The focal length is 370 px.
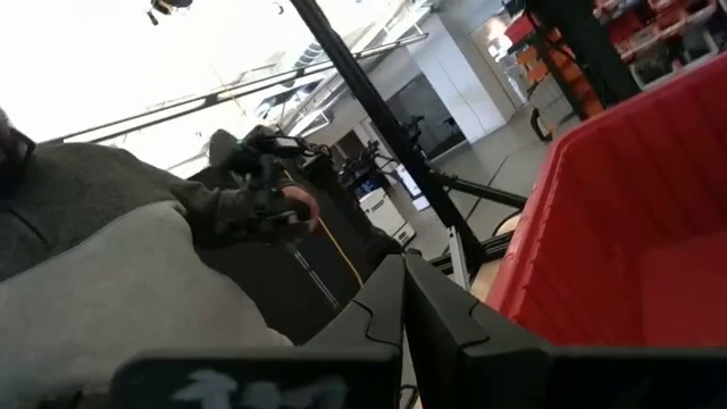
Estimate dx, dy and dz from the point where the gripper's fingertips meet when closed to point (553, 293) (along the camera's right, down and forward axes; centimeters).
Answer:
(13.4, 4.8, 17.0)

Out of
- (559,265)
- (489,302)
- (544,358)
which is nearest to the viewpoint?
(544,358)

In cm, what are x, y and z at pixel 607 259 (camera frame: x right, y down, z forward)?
(27.4, 6.0, 41.0)

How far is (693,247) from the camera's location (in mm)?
460

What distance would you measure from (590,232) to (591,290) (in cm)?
9.6

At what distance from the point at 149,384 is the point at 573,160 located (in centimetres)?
52.8

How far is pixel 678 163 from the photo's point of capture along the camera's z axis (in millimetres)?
450

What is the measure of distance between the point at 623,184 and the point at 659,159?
0.159 ft

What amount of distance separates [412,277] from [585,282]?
0.318 meters

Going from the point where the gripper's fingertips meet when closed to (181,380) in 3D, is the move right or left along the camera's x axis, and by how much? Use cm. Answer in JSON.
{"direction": "left", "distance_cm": 2.8}

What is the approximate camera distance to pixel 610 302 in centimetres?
36.0

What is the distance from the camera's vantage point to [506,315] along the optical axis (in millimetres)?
233

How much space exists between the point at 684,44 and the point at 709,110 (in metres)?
1.802

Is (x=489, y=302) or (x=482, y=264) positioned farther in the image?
(x=482, y=264)

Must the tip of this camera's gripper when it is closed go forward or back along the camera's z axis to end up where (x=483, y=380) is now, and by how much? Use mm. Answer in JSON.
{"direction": "back", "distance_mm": 59}

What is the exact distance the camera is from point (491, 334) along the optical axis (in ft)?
0.197

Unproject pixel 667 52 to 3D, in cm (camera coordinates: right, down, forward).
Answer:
(144.0, -73.3, 172.6)

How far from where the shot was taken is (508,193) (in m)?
0.714

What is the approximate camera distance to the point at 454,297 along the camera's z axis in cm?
7.5

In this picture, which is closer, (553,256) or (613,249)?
(553,256)

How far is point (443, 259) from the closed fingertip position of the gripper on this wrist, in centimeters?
79.8

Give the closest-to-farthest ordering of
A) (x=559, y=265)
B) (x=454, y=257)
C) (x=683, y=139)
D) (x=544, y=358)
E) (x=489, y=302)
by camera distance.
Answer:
(x=544, y=358) < (x=489, y=302) < (x=559, y=265) < (x=683, y=139) < (x=454, y=257)

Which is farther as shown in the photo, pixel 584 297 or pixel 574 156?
pixel 574 156

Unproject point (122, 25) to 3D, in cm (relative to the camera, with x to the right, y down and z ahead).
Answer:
(-183.6, -137.0, 274.0)

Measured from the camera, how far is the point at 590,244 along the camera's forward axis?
0.389m

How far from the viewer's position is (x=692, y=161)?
0.443 metres

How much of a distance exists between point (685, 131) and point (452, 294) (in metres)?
0.524
